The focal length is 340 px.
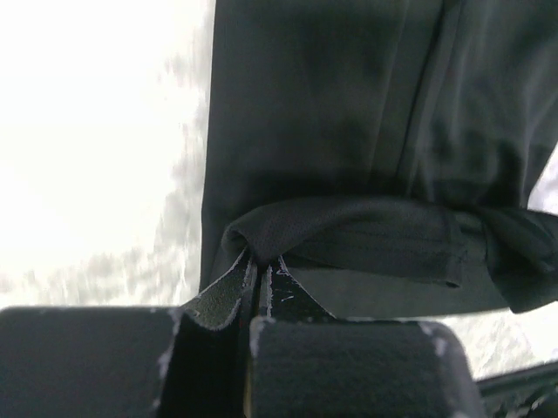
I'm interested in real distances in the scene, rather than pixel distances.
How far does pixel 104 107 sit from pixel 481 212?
22.3cm

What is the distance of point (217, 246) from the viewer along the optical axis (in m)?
0.199

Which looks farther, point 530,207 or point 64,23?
point 530,207

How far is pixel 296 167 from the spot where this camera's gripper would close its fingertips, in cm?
5.9

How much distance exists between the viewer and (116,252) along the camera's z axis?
18.8 cm

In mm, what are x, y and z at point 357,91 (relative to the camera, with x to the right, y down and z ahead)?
(41, -63, 177)

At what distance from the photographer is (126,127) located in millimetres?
160

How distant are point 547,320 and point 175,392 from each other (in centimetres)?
41.5

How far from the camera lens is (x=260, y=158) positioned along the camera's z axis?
0.591 feet

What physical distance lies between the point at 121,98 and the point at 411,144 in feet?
0.506

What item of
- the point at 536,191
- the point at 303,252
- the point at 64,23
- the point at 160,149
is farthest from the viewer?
the point at 536,191

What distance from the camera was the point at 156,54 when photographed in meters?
0.150

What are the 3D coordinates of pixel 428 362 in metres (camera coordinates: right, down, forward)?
(0.014, 0.014, 0.030)

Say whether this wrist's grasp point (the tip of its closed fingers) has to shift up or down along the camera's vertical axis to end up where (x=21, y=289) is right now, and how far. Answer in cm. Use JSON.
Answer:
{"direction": "down", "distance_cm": 2.5}

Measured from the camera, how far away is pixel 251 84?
16.3cm

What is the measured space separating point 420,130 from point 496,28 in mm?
64

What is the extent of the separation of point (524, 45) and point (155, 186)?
0.709ft

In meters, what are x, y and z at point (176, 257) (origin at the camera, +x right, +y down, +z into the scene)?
(-0.059, 0.027, 0.198)

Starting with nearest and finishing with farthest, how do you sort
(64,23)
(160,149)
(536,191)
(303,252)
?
1. (64,23)
2. (160,149)
3. (303,252)
4. (536,191)

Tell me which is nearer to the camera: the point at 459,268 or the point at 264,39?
the point at 264,39

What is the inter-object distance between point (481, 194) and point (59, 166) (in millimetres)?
248

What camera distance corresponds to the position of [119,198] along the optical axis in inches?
6.88

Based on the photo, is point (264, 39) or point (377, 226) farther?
point (377, 226)

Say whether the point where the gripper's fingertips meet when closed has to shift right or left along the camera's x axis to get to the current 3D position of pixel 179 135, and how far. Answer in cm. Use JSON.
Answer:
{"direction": "left", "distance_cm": 4.3}

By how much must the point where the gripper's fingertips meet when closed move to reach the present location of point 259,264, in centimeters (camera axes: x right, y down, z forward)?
(0.0, 0.0, -3.4)

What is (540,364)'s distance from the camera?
14.61 inches

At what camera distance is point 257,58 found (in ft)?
0.519
